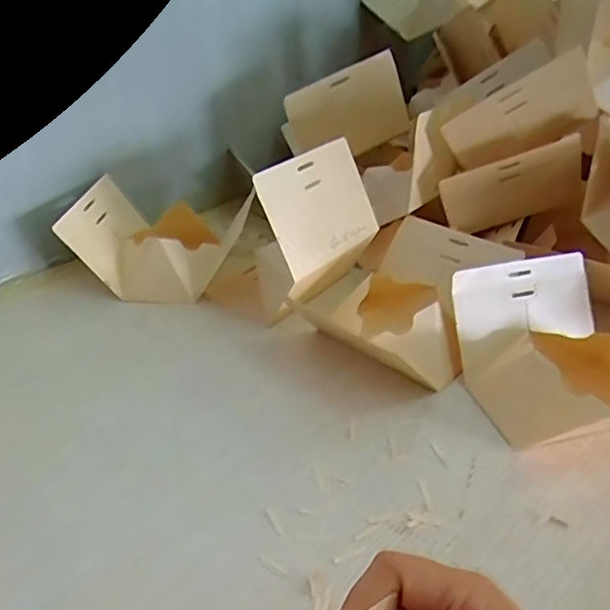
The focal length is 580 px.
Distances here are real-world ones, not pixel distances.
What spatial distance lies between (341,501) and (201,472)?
0.314 ft

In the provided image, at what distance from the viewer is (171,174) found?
0.70 m

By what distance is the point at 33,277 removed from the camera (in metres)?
0.60

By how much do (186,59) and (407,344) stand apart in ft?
1.43

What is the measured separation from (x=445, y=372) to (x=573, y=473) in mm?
114

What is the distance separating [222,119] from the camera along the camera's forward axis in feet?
2.35

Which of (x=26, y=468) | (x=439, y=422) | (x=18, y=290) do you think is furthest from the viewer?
(x=18, y=290)

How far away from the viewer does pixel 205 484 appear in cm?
38.4

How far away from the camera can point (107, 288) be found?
0.57 m

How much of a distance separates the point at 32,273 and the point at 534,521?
1.707 feet

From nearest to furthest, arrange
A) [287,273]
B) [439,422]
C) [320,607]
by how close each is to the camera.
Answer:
1. [320,607]
2. [439,422]
3. [287,273]

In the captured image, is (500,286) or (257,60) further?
(257,60)

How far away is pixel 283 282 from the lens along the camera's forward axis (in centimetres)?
49.6

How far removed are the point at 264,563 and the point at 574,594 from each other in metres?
0.18

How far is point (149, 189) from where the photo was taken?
0.67m

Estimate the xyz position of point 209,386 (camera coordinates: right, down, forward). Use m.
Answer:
(-0.076, 0.064, 0.460)

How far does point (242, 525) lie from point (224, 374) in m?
0.14

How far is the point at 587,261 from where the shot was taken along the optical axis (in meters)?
0.49

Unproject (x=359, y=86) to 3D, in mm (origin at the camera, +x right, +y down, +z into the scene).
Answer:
(56, -225, 601)

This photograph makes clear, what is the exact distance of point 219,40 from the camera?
2.227 feet

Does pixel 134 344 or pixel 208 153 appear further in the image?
pixel 208 153

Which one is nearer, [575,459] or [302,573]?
[302,573]

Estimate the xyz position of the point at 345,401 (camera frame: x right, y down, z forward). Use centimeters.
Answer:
(3.1, 7.4, 44.9)
